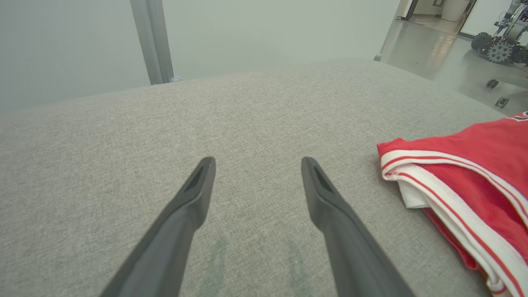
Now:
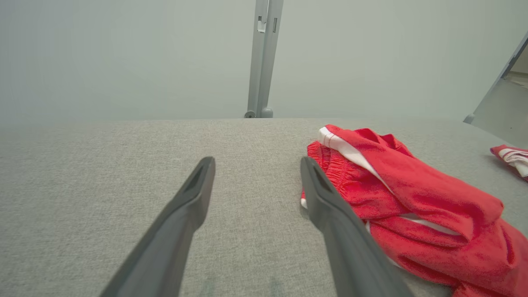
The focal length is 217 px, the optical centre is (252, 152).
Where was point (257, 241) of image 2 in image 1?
[95, 226]
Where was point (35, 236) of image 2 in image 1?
out of view
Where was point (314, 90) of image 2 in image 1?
[222, 48]
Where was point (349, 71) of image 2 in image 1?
[253, 21]
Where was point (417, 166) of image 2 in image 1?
moved
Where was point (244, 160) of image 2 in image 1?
[100, 134]
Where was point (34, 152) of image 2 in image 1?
out of view
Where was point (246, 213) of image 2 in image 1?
[86, 196]
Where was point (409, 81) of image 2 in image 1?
[316, 25]
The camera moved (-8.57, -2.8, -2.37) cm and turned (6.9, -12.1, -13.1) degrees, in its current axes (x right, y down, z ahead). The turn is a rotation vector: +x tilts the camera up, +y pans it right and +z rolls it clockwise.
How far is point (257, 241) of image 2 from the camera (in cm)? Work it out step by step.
Match in image 1: (95, 226)
Lens distortion: small
Without the rotation = (95, 226) rotated by (-6.9, 12.1, 13.1) degrees = (138, 215)
Shift in x = 138 - 257 = -119 px
Pixels from centre = 138 - 252 = -114 px
Depth = (focal length * move right - pixels from centre * move ahead) / shift = (217 * (-8.57) - (-114) * (-2.37)) / (-119) = (-1859.69 - 270.18) / (-119) = -2129.87 / (-119) = 17.9 cm
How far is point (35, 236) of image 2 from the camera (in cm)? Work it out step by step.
Match in image 1: out of view, so can't triangulate
Estimated depth: about 15.5 cm
